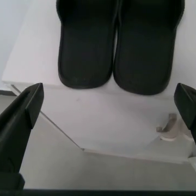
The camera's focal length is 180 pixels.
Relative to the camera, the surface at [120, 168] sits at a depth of 100 cm.
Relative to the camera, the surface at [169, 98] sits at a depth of 25 cm.
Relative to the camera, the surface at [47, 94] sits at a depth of 28 cm.
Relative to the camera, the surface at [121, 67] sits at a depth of 24 cm.
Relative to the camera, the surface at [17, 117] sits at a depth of 9 cm.
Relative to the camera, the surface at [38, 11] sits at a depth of 31 cm.
